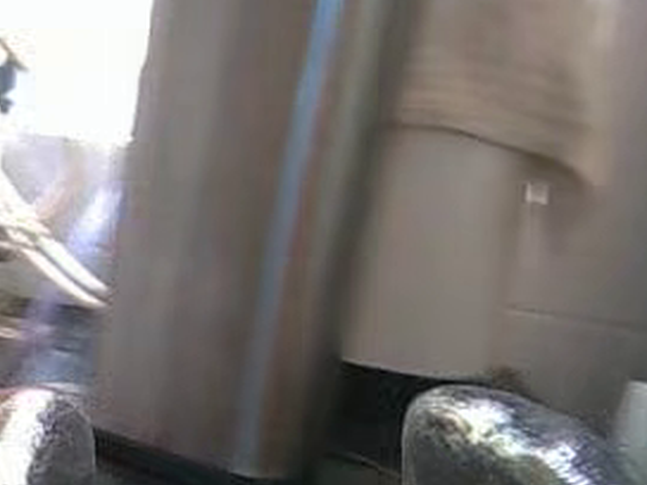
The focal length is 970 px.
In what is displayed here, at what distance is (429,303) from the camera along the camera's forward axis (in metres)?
0.57

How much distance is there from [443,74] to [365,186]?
137 millimetres

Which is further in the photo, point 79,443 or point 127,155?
point 127,155

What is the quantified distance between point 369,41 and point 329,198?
0.213 feet

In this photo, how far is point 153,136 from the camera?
420 mm

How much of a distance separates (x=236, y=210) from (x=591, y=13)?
0.25 metres

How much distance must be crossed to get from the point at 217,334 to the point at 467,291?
20.4 cm

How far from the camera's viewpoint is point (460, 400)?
95 mm

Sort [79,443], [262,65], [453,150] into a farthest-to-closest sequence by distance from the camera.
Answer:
1. [453,150]
2. [262,65]
3. [79,443]

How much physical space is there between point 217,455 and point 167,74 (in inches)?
6.64

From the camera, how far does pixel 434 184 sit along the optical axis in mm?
558

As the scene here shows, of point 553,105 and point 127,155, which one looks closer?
point 127,155

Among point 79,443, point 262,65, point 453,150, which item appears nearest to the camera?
point 79,443

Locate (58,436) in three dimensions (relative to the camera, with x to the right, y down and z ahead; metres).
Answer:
(-0.024, 0.017, 0.083)

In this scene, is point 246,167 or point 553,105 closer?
point 246,167

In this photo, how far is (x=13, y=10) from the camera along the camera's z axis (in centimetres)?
67.3

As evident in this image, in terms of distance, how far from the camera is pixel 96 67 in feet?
2.24

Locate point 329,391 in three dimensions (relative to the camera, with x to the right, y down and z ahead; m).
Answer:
(0.002, 0.071, 0.463)

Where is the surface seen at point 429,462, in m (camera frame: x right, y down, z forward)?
(0.010, 0.022, 0.095)

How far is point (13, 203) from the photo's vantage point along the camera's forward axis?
1.943 ft

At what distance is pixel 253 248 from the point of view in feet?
1.35

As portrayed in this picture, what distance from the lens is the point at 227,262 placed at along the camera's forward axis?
0.41 m

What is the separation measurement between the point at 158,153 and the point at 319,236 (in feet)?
0.26
